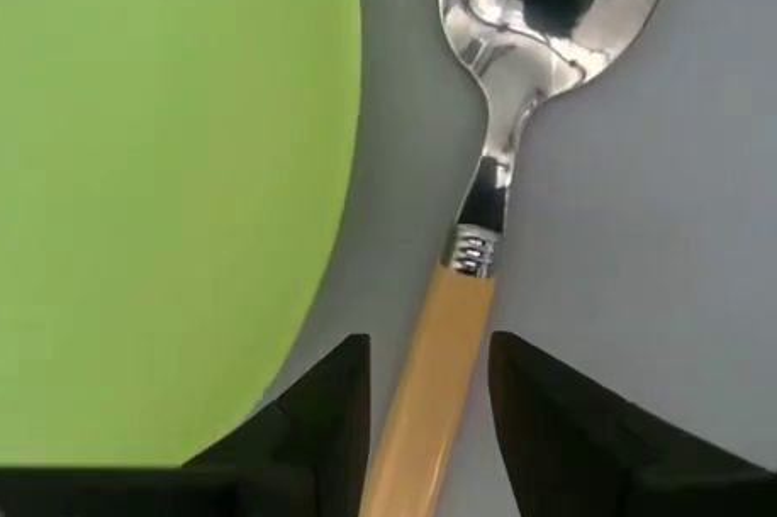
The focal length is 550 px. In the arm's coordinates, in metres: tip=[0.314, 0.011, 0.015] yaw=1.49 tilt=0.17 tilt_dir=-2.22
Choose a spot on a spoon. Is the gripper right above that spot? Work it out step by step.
Spoon: pixel (501, 139)
Going straight down, the gripper lands at: (429, 332)
Offset right in the image ~ 0.013 m
Offset up in the image ~ 0.040 m
Image right, in the arm's axes = (cos(yaw), sin(yaw)) = (cos(1.49), sin(1.49)) = (0.081, 0.997)
Image up, in the arm's axes = (-sin(yaw), cos(yaw)) = (-0.997, 0.081)
Move = offset right * image right + offset up * image up = 0.013 * (0.081, 0.997) + 0.040 * (-0.997, 0.081) = (-0.039, 0.016) m
Goal = tip + move = (0.314, 0.011) + (-0.039, 0.016) = (0.275, 0.027) m
Length of the move = sqrt((-0.039)**2 + 0.016**2) = 0.042 m
Lined up (within 0.02 m)? 0.042 >= 0.02, so no
